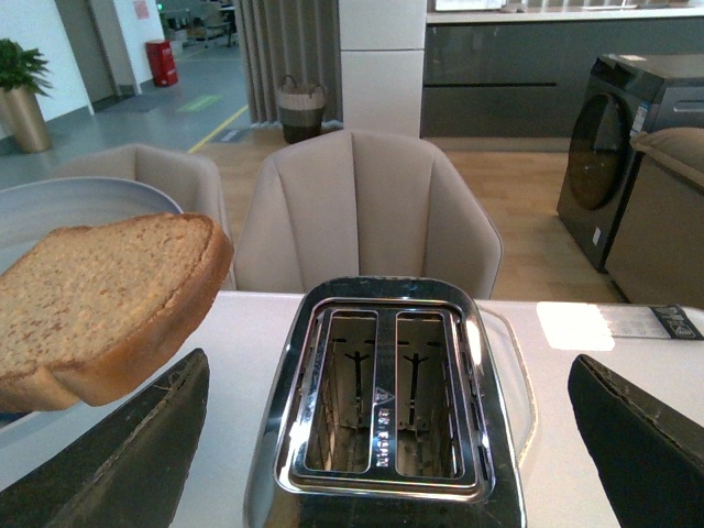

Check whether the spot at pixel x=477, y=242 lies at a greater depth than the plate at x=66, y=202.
Yes.

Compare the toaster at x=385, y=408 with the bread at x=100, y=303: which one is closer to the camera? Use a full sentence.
Looking at the toaster at x=385, y=408 and the bread at x=100, y=303, what sits nearer the lens is the bread.

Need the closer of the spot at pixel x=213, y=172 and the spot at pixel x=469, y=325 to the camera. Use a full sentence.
Of the spot at pixel x=213, y=172 and the spot at pixel x=469, y=325, the shallower in depth is the spot at pixel x=469, y=325.

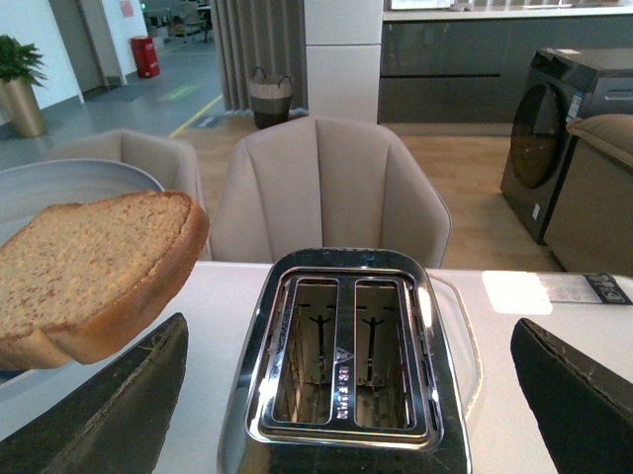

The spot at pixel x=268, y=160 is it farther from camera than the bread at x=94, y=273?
Yes.

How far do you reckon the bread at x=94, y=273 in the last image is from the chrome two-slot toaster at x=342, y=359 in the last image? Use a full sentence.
The distance from the bread at x=94, y=273 in the last image to the chrome two-slot toaster at x=342, y=359 in the last image is 6.7 inches.

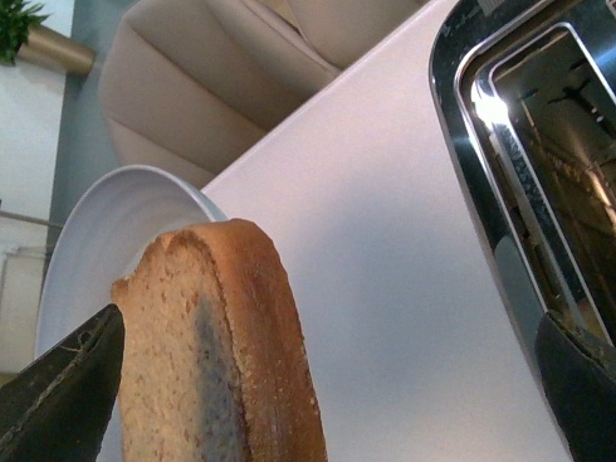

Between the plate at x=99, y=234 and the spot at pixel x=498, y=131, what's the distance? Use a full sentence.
Going straight from the plate at x=99, y=234 to the spot at pixel x=498, y=131 covers 7.7 inches.

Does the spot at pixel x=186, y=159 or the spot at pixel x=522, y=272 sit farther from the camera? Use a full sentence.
Seen from the camera, of the spot at pixel x=186, y=159 and the spot at pixel x=522, y=272 the further one is the spot at pixel x=186, y=159.

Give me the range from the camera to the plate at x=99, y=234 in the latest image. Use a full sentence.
The camera's distance to the plate at x=99, y=234 in the latest image comes out to 9.7 inches.

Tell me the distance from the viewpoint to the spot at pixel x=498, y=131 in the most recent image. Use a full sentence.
The camera depth at the spot at pixel x=498, y=131 in the most recent image is 9.0 inches.

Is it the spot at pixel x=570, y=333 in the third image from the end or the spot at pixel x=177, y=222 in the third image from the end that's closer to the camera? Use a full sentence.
Between the spot at pixel x=570, y=333 in the third image from the end and the spot at pixel x=177, y=222 in the third image from the end, the one closer to the camera is the spot at pixel x=177, y=222 in the third image from the end.

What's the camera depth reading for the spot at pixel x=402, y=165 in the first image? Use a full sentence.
From the look of it, the spot at pixel x=402, y=165 in the first image is 33.7 inches from the camera.

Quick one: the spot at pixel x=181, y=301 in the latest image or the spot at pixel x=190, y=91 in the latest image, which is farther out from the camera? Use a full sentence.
Of the spot at pixel x=190, y=91 in the latest image and the spot at pixel x=181, y=301 in the latest image, the camera is farther from the spot at pixel x=190, y=91 in the latest image.

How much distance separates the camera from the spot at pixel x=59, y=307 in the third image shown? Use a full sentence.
The z-distance from the camera to the spot at pixel x=59, y=307 in the third image shown is 10.7 inches.

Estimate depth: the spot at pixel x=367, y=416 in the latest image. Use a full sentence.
The distance from the camera to the spot at pixel x=367, y=416 in the latest image is 18.6 inches.

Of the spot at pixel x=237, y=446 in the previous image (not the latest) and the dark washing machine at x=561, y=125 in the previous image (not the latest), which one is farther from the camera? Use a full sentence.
Checking the dark washing machine at x=561, y=125 in the previous image (not the latest) against the spot at pixel x=237, y=446 in the previous image (not the latest), the farther from the camera turns out to be the dark washing machine at x=561, y=125 in the previous image (not the latest).

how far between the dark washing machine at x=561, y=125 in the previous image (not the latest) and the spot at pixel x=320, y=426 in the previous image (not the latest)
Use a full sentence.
The segment joining the dark washing machine at x=561, y=125 in the previous image (not the latest) and the spot at pixel x=320, y=426 in the previous image (not the latest) has a length of 83.3 inches.

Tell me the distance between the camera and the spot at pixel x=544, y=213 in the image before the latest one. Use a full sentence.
The estimated depth of the spot at pixel x=544, y=213 in the image before the latest one from the camera is 80.8 inches.

